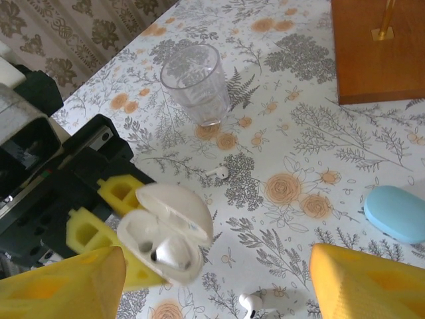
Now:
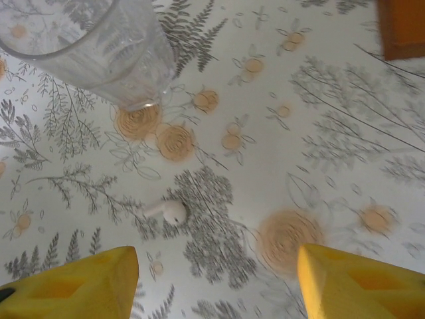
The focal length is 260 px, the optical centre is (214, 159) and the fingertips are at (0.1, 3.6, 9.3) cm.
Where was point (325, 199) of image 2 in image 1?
[303, 167]
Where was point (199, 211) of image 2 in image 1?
[235, 173]
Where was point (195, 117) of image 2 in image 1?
[238, 129]
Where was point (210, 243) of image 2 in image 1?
[239, 188]
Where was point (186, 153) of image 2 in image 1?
[232, 146]
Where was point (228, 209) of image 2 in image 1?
[251, 172]
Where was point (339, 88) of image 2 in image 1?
[314, 117]
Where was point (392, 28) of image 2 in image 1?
[339, 89]
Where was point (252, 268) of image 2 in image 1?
[261, 201]
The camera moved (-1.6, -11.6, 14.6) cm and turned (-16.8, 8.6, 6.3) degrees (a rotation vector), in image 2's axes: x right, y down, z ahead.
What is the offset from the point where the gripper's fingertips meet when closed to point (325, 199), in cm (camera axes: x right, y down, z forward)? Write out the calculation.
Match in image 1: (303, 167)
Lens distortion: small
Without the rotation = (303, 167) rotated by (16.8, -8.6, -6.3) degrees = (260, 83)
Parallax in y = 83 - 199 = -116 px
Pixels from centre = 83 - 159 = -76 px
Depth = (focal length × move down - pixels from centre × move ahead) / parallax = (260 × (-11.6) - (-76) × 14.6) / (-116) = (-3016 - (-1109.6)) / (-116) = -1906.4 / (-116) = 16.4 cm
Right of the camera = (x - centre x) × depth / focal length = (325 - 214) × 16.4 / 260 = 7.0 cm
Down from the camera = (y - centre y) × depth / focal length = (199 - 159) × 16.4 / 260 = 2.5 cm
From the fingertips = (right, down, depth) - fingertips = (7.0, 2.5, 16.4) - (0.1, 3.6, 9.3) = (6.9, -1.1, 7.1) cm
Between the fingers? no
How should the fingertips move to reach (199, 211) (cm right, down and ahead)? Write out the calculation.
Match in image 1: (235, 173)
Lens distortion: small
Without the rotation = (235, 173) rotated by (16.8, -8.6, -6.3) degrees = (193, 95)
Parallax in y = 95 - 211 = -116 px
Pixels from centre = 95 - 159 = -64 px
Depth = (focal length × move down - pixels from centre × move ahead) / parallax = (260 × (-11.6) - (-64) × 14.6) / (-116) = (-3016 - (-934.4)) / (-116) = -2081.6 / (-116) = 17.9 cm
Right of the camera = (x - centre x) × depth / focal length = (199 - 214) × 17.9 / 260 = -1.0 cm
Down from the camera = (y - centre y) × depth / focal length = (211 - 159) × 17.9 / 260 = 3.6 cm
From the fingertips = (right, down, depth) - fingertips = (-1.0, 3.6, 17.9) - (0.1, 3.6, 9.3) = (-1.1, 0.0, 8.6) cm
Between the fingers? no
